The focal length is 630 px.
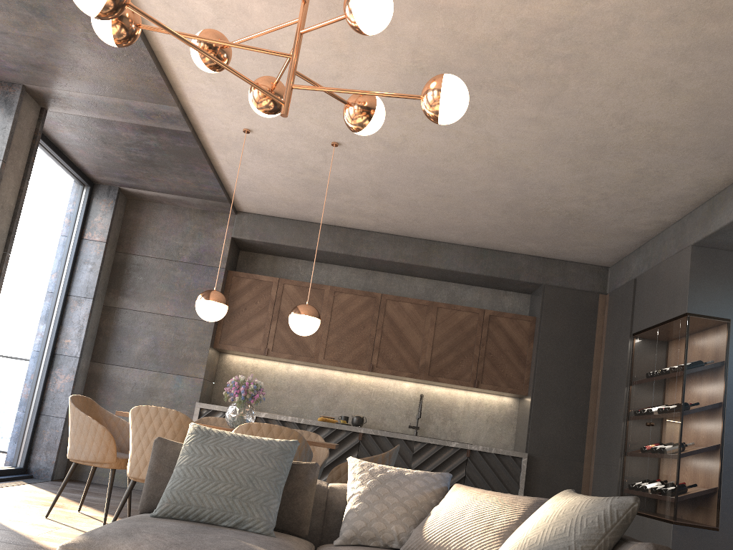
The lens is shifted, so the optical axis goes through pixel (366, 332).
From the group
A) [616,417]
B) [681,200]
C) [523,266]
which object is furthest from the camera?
[523,266]

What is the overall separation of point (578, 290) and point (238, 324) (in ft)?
12.1

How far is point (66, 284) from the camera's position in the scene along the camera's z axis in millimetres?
6303

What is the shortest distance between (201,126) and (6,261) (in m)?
1.81

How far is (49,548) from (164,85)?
9.99 feet

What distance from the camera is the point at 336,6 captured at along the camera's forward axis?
3370 mm

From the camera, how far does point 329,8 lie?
11.2 feet

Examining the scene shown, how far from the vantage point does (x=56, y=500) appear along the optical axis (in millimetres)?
4254

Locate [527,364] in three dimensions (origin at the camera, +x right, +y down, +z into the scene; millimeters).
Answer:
(1722, 334, 6773)

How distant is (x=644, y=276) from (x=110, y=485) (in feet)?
16.0

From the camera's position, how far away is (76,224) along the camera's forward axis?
21.0ft

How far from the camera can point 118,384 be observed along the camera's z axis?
6.53 metres

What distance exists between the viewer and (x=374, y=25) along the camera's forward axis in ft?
7.80

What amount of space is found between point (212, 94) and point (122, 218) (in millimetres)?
2841

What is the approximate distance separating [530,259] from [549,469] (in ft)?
7.27

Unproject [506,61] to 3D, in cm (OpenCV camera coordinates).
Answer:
(80, -155, 361)

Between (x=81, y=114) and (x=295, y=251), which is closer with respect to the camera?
(x=81, y=114)

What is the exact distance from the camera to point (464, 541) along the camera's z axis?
2.52 m

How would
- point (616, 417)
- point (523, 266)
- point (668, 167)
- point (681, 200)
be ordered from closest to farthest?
1. point (668, 167)
2. point (681, 200)
3. point (616, 417)
4. point (523, 266)

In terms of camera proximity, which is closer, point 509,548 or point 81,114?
point 509,548

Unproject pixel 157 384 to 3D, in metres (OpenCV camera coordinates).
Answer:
(-2.16, 0.54, 6.54)

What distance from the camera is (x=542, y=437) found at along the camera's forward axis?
649 cm

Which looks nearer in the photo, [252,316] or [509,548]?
[509,548]
